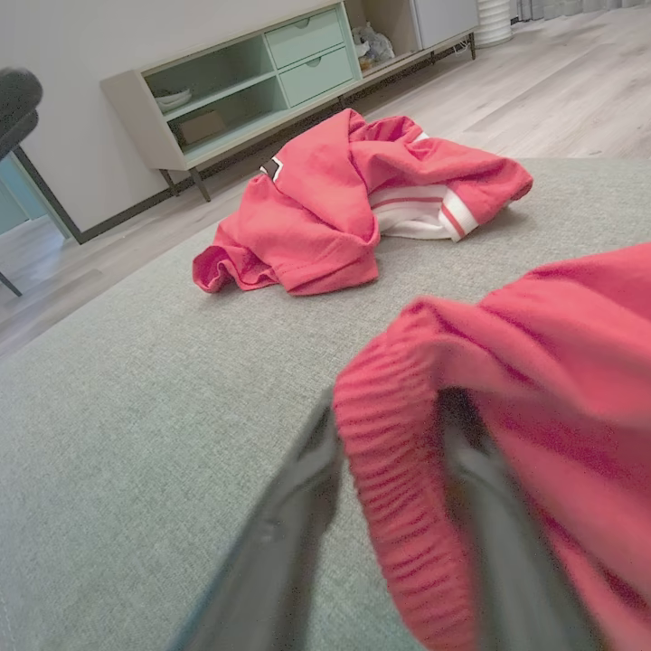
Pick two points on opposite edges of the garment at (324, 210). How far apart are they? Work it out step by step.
Real size ~ 19.5 cm
Endpoints: (193, 271), (463, 146)
Size in the image = sqrt((463 - 193)**2 + (271 - 146)**2) = 298 px
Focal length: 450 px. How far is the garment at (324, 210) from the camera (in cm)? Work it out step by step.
Depth = focal length * real size / size in the image = 450 * 19.5 / 298 = 29.4 cm
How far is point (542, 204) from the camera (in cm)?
28.4
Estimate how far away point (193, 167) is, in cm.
175.3
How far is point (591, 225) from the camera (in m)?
0.248
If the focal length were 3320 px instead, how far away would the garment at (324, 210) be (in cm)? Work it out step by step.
Depth = focal length * real size / size in the image = 3320 * 19.5 / 298 = 217.2 cm
